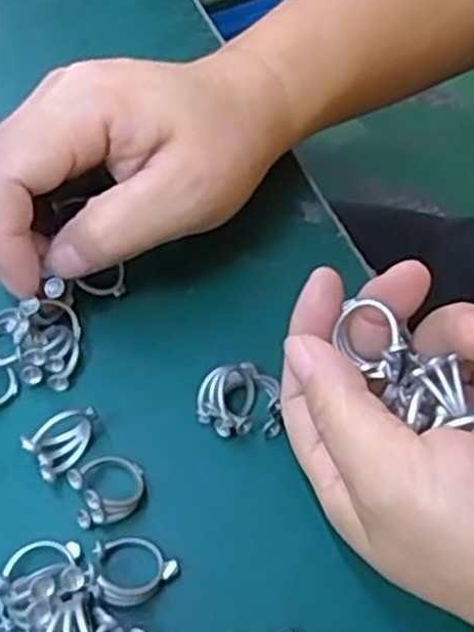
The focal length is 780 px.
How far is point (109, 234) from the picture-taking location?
0.824ft

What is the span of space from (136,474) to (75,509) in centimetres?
2.2

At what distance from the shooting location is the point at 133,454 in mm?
262

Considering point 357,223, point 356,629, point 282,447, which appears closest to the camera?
point 356,629

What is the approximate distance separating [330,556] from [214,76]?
16.5cm

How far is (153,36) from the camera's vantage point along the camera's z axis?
371mm

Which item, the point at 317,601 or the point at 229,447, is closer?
the point at 317,601

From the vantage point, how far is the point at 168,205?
0.835ft

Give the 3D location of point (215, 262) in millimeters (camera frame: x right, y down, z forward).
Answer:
(-8, -20, 304)

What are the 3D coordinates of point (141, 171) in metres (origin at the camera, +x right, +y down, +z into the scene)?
(-0.030, -0.046, 0.258)

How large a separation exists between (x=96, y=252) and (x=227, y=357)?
0.198ft

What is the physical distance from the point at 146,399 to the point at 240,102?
106 mm

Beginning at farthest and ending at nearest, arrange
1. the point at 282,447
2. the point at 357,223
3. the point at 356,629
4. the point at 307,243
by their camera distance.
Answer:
1. the point at 357,223
2. the point at 307,243
3. the point at 282,447
4. the point at 356,629

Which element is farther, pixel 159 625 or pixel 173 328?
pixel 173 328

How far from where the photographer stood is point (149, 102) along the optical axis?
0.25 metres

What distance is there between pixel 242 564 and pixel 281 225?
134 mm

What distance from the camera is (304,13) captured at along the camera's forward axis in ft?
0.98

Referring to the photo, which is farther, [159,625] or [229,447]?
[229,447]

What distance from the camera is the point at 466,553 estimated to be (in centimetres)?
18.3

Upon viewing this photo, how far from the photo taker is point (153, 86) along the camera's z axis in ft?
0.84

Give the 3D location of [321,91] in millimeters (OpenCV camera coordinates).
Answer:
(32, -83, 293)

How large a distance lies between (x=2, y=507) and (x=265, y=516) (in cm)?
8.4

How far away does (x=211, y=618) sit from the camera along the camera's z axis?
0.773 ft
